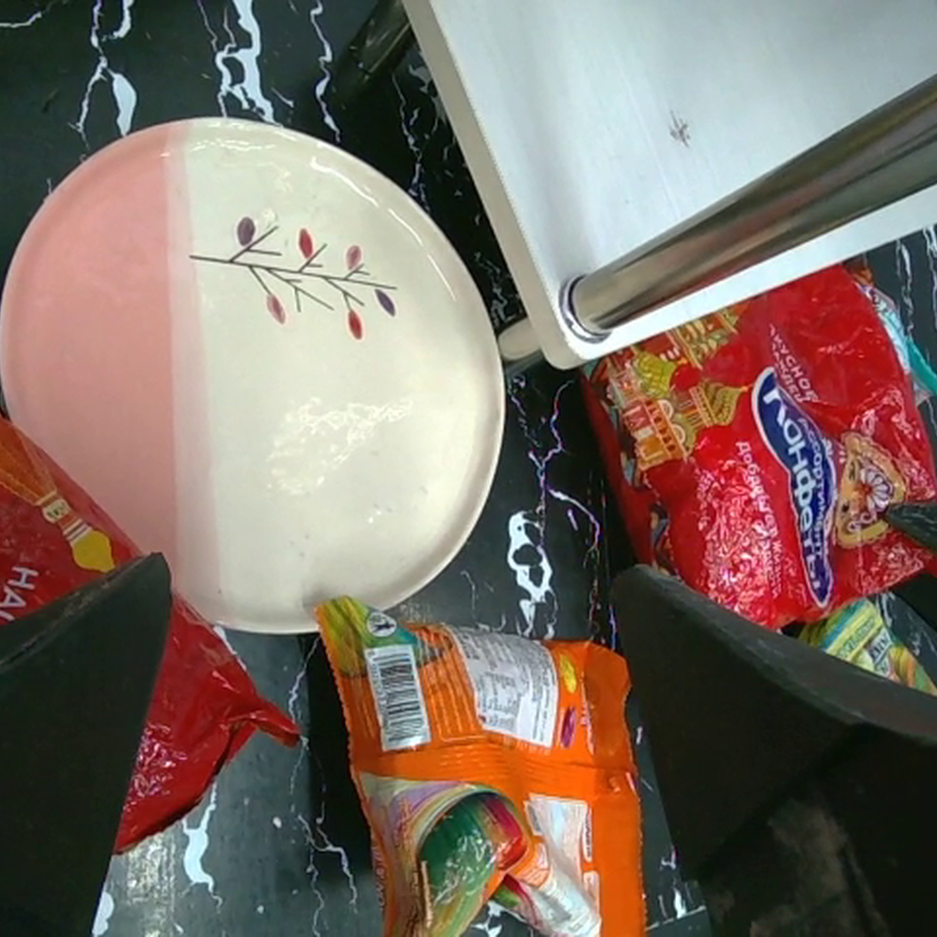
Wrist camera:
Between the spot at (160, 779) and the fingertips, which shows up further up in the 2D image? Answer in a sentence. In the 2D image, the fingertips appear further up.
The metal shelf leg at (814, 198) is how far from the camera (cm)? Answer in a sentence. I'd estimate 22.7 cm.
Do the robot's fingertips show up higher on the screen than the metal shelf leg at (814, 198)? No.
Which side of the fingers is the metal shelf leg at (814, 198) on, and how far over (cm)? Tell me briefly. 12.4 cm to the right, more or less.
